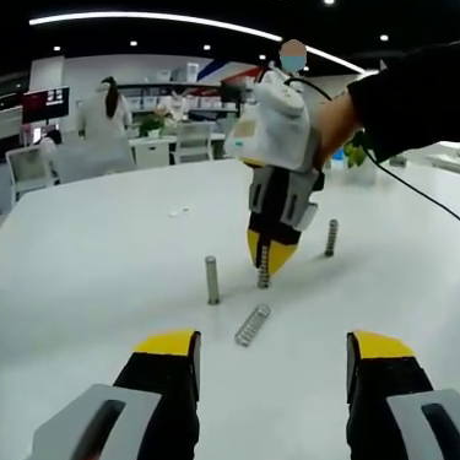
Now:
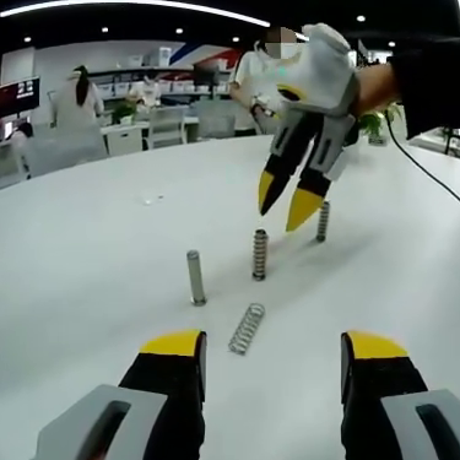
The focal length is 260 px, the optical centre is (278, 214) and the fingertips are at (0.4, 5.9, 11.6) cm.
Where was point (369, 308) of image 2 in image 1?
[373, 316]
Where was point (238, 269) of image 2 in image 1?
[249, 275]
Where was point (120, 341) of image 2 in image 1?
[139, 331]
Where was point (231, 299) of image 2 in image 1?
[241, 301]
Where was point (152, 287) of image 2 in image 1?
[172, 287]
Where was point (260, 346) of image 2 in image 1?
[266, 346]
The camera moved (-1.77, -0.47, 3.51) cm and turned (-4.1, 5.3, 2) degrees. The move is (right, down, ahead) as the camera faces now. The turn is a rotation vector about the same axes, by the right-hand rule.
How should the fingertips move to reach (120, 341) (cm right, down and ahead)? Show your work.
Match in image 1: (139, 331)
Lens distortion: too large to triangulate
Depth by eye ≈ 18.0 cm
Right of the camera ≈ -14.0 cm
Down from the camera ≈ 11.3 cm
Offset = (right, down, depth) - fingertips = (-14.0, 11.3, 18.0) - (0.4, 5.9, 11.6) = (-14.4, 5.4, 6.4) cm
If I closed now, would that point be between the fingertips? no
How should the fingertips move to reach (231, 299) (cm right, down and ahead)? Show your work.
Match in image 1: (241, 301)
Lens distortion: small
Corrected for the turn = (241, 301) rotated by (4.1, -5.3, -2) degrees = (220, 284)
Shift in y = 284 - 299 = -15 px
Pixels from centre = 284 - 214 = 70 px
Depth = (focal length × move down - pixels from centre × move ahead) / shift = (260 × (-0.47) - 70 × 3.51) / (-15) = (-122.2 - 245.7) / (-15) = -367.9 / (-15) = 24.5 cm
Right of the camera ≈ -4.7 cm
Down from the camera ≈ 8.5 cm
Offset = (right, down, depth) - fingertips = (-4.7, 8.5, 24.5) - (0.4, 5.9, 11.6) = (-5.1, 2.6, 12.9) cm
If I closed now, would that point be between the fingertips? no
